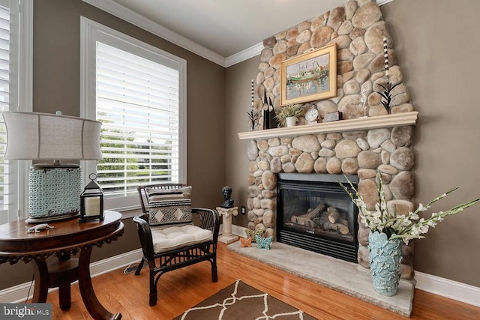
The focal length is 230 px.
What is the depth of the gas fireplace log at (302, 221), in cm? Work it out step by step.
Edges: (290, 218), (314, 223)
Physical span ~ 32.1 cm
Span in the image = sqrt((314 - 290)**2 + (223 - 218)**2) = 25 px
Distance = focal length * physical span / span in the image = 230 * 32.1 / 25 = 295.3 cm
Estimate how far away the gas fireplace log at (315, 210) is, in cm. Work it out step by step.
Edges: (308, 218), (325, 204)
Physical span ~ 29.2 cm
Span in the image = sqrt((325 - 308)**2 + (218 - 204)**2) = 22 px
Distance = focal length * physical span / span in the image = 230 * 29.2 / 22 = 305.3 cm
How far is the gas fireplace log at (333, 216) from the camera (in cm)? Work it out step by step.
Edges: (332, 206), (332, 223)
Physical span ~ 21.0 cm
Span in the image = 223 - 206 = 17 px
Distance = focal length * physical span / span in the image = 230 * 21.0 / 17 = 284.1 cm
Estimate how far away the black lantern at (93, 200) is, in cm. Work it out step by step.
Edges: (92, 173), (92, 220)
Physical span ~ 33.8 cm
Span in the image = 220 - 173 = 47 px
Distance = focal length * physical span / span in the image = 230 * 33.8 / 47 = 165.4 cm
